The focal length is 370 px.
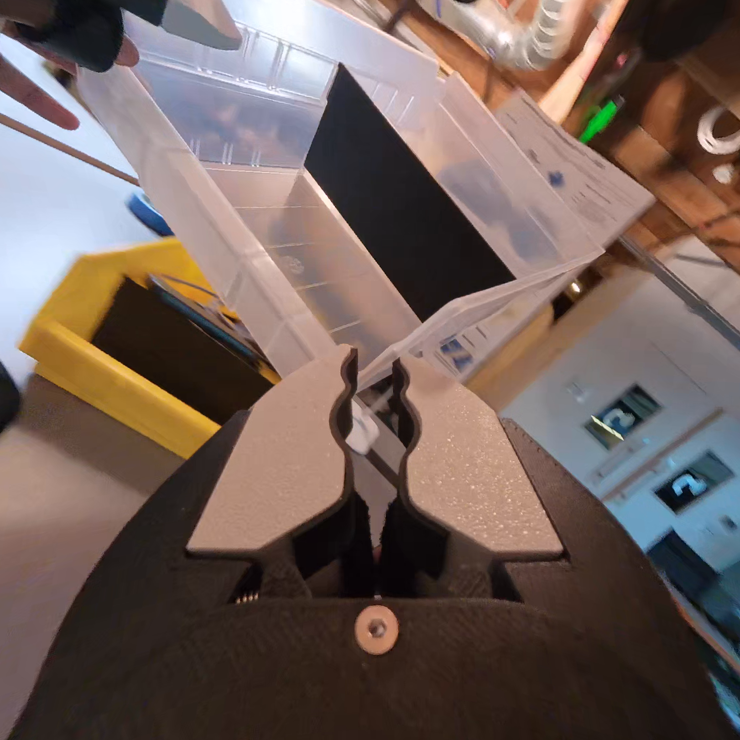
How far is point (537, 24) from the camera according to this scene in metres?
2.37

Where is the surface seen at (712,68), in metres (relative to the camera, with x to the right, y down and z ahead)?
(2.155, -1.884, 2.314)

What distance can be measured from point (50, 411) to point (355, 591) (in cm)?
26.7

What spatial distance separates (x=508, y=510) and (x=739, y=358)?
5.70m

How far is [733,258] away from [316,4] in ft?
15.71

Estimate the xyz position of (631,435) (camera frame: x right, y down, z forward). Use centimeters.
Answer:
(316.1, 81.6, 436.2)

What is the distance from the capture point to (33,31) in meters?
0.14

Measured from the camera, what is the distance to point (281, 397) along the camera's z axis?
101 mm

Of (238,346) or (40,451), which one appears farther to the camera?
(238,346)

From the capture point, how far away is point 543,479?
0.250 ft

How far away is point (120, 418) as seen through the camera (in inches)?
11.47

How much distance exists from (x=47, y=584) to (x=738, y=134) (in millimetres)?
3830

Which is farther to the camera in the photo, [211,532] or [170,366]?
[170,366]

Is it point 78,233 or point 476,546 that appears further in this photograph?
point 78,233

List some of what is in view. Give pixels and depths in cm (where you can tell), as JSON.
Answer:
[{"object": "yellow bin", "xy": [95, 379], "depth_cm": 27.0}, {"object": "black divider panel", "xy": [393, 223], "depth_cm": 25.6}, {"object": "blue tape roll", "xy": [147, 214]}]

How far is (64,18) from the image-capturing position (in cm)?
14.2

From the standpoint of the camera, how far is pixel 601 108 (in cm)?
310.4

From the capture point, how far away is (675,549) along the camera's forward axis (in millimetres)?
2390
